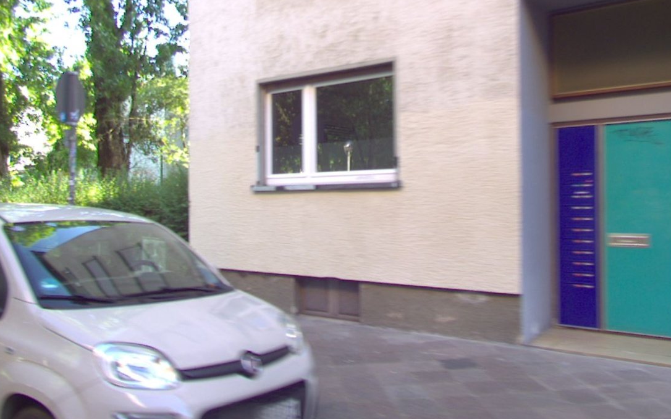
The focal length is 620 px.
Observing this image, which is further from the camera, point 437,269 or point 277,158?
point 277,158

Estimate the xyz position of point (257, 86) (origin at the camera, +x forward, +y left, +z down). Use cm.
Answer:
(765, 98, -149)

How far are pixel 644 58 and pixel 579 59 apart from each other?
58 centimetres

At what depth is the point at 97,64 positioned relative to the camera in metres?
15.4

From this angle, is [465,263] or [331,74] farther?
[331,74]

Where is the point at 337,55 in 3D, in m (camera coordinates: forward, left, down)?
(6.87, -0.02, -1.67)

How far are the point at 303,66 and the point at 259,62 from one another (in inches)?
29.4

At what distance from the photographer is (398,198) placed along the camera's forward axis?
21.2 feet

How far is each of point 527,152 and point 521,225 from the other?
2.16ft

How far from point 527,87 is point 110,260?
398 centimetres

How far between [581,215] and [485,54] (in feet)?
6.09

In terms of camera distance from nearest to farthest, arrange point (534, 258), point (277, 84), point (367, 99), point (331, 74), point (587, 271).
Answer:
point (534, 258) → point (587, 271) → point (331, 74) → point (277, 84) → point (367, 99)

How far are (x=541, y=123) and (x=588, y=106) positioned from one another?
0.49 meters

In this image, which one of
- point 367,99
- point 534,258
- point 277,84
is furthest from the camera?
point 367,99

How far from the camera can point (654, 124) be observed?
5.82 meters

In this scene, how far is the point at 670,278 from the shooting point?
579 centimetres

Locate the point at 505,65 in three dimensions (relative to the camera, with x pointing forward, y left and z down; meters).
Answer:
(5.75, -1.57, -1.30)

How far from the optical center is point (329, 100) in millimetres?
10412

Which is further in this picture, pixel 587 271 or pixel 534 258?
pixel 587 271

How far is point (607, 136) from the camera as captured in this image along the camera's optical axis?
237 inches

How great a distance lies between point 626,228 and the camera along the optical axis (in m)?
5.98

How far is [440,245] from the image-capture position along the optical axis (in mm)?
6189

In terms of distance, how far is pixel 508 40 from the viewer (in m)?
5.73
